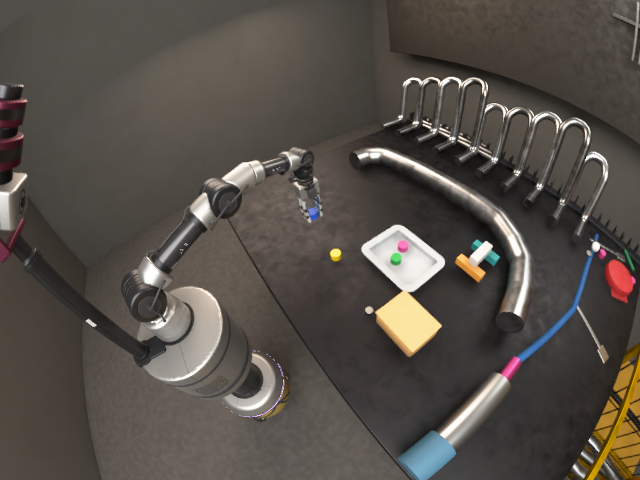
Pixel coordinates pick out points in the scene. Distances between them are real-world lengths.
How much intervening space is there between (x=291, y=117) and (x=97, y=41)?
2.457 metres

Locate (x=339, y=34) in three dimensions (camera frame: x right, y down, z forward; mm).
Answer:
(246, -2587, 2649)

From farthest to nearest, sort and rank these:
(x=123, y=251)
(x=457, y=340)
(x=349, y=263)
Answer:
1. (x=123, y=251)
2. (x=349, y=263)
3. (x=457, y=340)

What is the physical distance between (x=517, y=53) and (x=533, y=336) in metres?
2.157

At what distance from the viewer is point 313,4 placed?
224.0cm

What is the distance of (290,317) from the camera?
3.105 ft

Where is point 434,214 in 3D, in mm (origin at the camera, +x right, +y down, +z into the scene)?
(555, -124, 1205)

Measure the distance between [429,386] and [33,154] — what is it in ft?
11.850

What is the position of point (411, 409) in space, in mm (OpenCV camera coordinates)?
(277, 513, 659)

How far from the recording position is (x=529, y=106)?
5.701 ft

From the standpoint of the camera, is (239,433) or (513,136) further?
(513,136)

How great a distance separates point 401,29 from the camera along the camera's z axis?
7.139ft

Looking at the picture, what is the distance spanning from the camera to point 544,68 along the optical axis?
1.238 m

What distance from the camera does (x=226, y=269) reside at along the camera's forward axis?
7.180 ft

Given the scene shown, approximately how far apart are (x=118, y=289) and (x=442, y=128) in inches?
131.09

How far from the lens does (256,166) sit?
735 mm

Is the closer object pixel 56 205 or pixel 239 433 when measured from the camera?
pixel 239 433

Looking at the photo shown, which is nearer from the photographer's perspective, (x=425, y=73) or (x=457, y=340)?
(x=457, y=340)

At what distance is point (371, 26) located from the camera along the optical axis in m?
2.748

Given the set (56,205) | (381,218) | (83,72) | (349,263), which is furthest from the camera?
(56,205)

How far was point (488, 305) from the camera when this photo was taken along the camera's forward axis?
84.2cm

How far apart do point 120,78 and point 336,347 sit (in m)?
2.889

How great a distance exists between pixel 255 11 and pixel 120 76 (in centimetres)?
152.7
